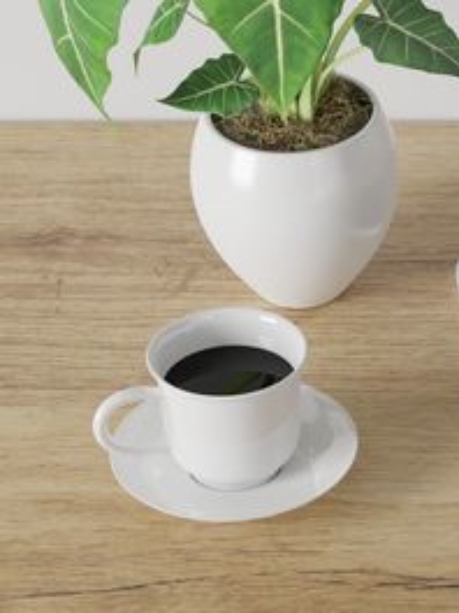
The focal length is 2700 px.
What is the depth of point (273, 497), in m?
1.469
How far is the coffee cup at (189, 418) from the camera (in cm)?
144.7
